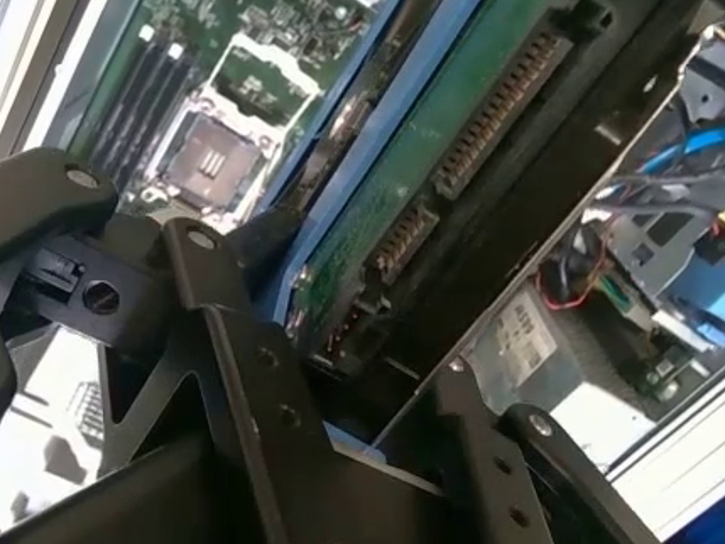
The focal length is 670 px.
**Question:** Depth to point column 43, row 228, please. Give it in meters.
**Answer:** 0.091 m, roughly.

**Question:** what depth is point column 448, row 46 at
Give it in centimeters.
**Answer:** Approximately 11.7 cm.

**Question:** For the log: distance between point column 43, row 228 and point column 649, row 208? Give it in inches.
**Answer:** About 16.0 in apart.

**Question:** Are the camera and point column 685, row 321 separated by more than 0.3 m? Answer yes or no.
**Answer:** Yes.

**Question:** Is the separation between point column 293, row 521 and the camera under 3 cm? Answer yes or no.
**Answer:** No.

